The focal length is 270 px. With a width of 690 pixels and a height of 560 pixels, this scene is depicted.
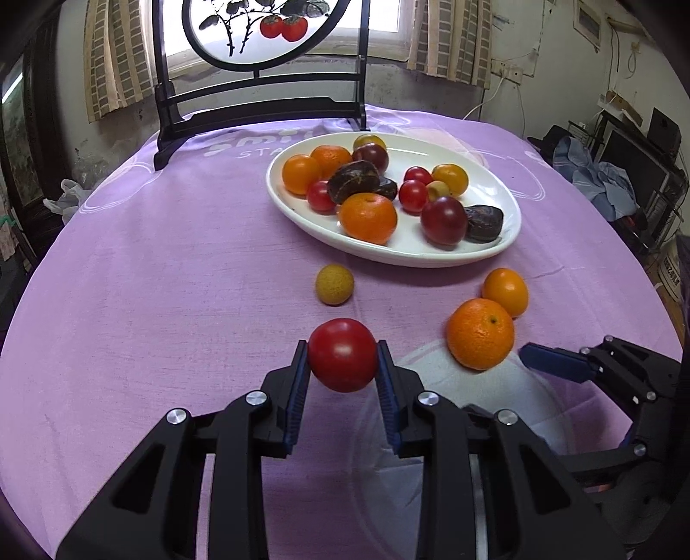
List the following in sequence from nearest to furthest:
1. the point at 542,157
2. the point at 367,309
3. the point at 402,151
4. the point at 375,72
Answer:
the point at 367,309
the point at 402,151
the point at 375,72
the point at 542,157

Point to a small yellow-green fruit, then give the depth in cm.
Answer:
(334, 284), 16.5 cm

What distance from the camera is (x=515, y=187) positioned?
0.306m

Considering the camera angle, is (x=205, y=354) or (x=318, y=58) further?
(x=318, y=58)

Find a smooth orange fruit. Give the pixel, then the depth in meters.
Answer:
(506, 291), 0.158 meters

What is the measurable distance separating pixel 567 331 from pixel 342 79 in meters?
0.450

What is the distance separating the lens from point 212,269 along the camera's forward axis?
0.622 ft

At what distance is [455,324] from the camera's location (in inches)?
5.66

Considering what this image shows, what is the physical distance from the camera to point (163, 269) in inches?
7.33

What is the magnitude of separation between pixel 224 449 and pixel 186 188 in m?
0.304

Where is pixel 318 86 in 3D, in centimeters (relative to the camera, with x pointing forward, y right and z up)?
(81.2, -8.8, 75.8)

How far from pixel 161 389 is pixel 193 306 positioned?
0.064 meters

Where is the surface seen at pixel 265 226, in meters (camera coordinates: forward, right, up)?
(0.225, -0.067, 0.051)

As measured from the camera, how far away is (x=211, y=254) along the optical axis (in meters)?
0.199

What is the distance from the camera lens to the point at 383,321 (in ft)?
0.551

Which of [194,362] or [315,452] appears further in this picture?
[194,362]

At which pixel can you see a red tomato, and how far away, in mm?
[342,353], 102 mm

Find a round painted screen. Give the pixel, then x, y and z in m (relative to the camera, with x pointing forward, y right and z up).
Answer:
(259, 108), at (0.362, -0.138, 0.296)

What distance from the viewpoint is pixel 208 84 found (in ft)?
2.354

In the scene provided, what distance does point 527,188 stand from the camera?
308 millimetres

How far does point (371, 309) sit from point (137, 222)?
0.265 m

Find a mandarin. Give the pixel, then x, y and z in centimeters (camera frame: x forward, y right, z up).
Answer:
(480, 334), at (13.0, 7.6, -2.8)

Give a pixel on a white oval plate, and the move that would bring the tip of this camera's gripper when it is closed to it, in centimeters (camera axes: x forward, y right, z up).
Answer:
[494, 249], offset (3.5, 11.0, 5.9)
